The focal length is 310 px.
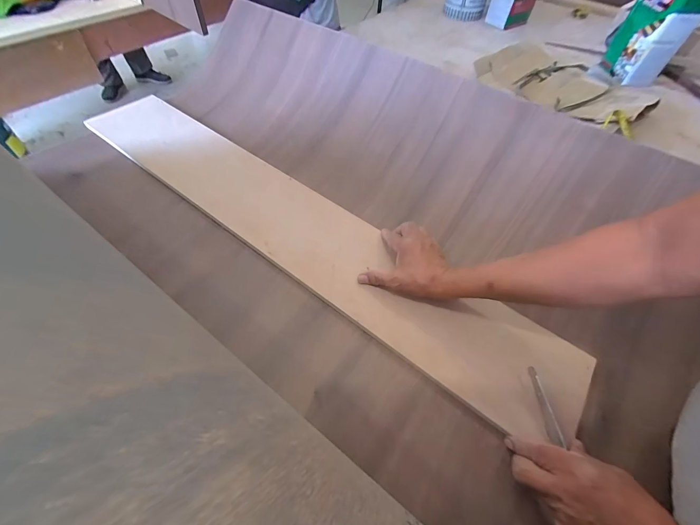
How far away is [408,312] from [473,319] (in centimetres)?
9.8

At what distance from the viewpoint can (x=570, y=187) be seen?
0.529 meters

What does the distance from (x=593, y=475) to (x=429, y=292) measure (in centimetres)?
25.0

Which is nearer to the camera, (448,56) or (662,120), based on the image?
(662,120)

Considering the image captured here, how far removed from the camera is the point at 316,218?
0.578 metres

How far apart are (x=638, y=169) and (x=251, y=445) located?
0.660m

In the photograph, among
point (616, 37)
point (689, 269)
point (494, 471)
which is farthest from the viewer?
point (616, 37)

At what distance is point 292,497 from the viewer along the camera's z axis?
13.6cm

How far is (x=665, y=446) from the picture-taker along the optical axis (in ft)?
1.348

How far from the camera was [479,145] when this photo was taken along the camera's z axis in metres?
0.583

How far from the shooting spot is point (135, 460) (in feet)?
0.386

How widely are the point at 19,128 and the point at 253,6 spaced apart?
86.42 inches

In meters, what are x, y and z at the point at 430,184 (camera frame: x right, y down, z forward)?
(0.153, -0.147, 0.596)

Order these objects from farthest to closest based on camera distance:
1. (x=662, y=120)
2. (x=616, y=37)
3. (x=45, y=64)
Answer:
(x=45, y=64) → (x=616, y=37) → (x=662, y=120)

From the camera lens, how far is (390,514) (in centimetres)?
17.3

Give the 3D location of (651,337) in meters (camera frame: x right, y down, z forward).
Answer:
(0.461, 0.115, 0.482)

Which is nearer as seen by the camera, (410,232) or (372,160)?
(410,232)

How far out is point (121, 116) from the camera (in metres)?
0.738

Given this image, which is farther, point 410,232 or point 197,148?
point 197,148

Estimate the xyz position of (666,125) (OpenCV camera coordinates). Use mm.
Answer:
(904, -390, 898)

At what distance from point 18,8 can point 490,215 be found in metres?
1.562

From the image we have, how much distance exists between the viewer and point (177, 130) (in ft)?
2.351

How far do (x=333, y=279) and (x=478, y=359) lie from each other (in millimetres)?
240
